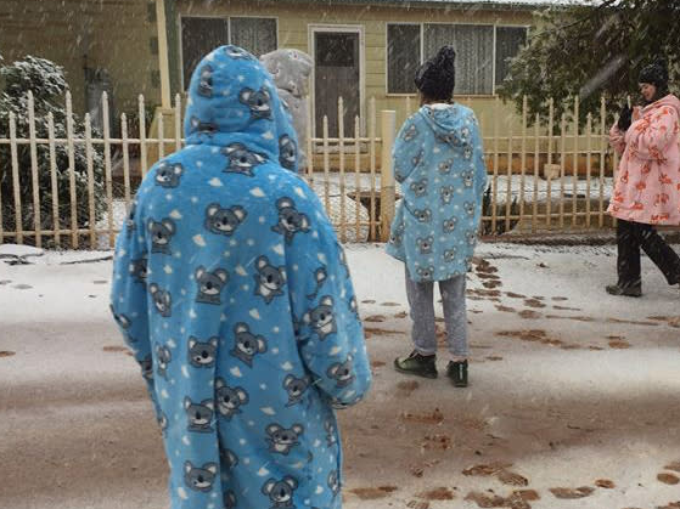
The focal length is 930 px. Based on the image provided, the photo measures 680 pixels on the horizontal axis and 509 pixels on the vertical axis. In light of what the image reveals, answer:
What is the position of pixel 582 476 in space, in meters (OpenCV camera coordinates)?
(1.03, 0.95, 3.86)

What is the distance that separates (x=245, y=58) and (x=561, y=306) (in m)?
5.65

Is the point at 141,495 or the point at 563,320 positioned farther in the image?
the point at 563,320

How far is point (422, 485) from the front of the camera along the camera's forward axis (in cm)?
376

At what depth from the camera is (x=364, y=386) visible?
2288mm

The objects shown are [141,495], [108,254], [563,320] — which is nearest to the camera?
[141,495]

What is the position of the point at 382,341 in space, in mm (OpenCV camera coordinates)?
(284, 583, 6163)

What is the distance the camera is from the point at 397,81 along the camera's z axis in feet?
57.5

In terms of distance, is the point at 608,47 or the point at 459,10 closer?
the point at 608,47

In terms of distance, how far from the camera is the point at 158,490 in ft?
12.2

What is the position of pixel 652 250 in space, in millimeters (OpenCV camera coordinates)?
(2621, -32, 7592)

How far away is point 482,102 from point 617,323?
11.4 meters

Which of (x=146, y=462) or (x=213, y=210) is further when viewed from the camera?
(x=146, y=462)

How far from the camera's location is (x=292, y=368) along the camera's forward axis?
2.20m

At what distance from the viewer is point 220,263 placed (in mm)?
2174

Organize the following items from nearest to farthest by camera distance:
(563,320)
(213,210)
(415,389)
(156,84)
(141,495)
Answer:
(213,210), (141,495), (415,389), (563,320), (156,84)

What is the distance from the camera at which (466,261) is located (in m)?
5.02

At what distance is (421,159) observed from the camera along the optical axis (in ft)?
16.2

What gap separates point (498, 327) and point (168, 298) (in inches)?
187

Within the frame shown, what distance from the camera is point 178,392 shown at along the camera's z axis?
2.23m

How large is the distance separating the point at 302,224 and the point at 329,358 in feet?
1.06

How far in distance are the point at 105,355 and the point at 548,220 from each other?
5889 millimetres

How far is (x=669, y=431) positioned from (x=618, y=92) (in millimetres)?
7875
